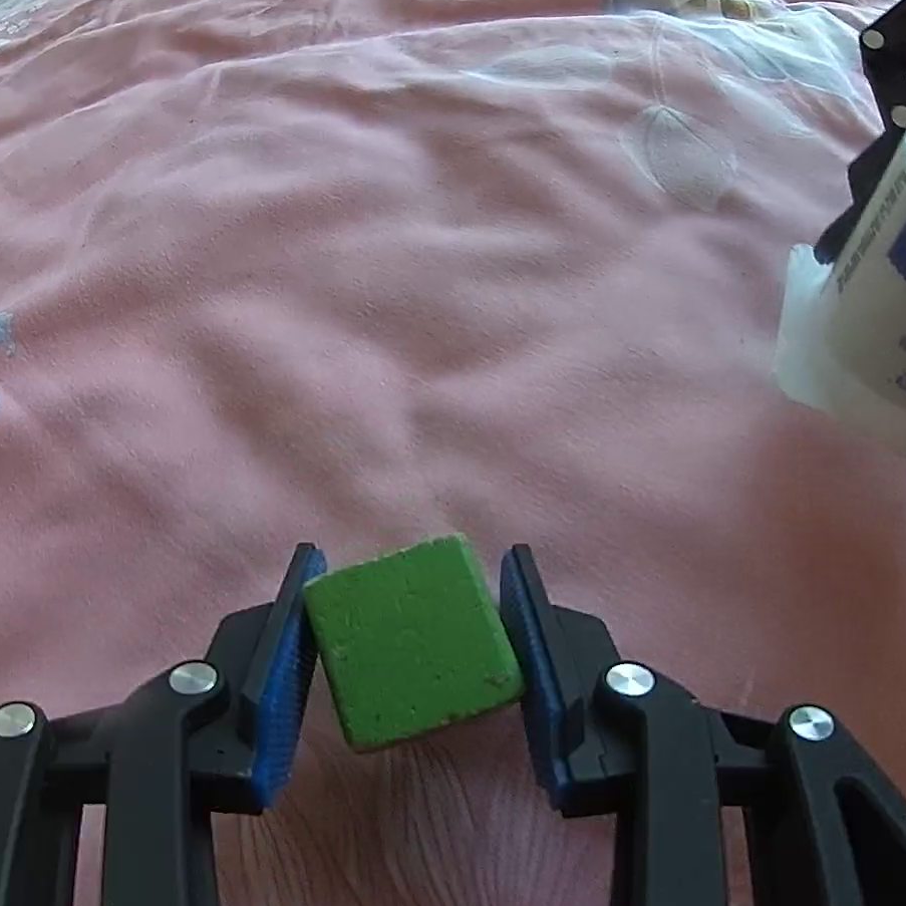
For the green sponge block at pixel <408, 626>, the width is 2.8 cm.
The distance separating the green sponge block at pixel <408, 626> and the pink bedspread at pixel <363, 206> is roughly 14.6 cm.
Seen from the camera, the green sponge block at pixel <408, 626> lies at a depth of 9.0 cm.
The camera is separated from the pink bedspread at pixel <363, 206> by 19.4 cm.
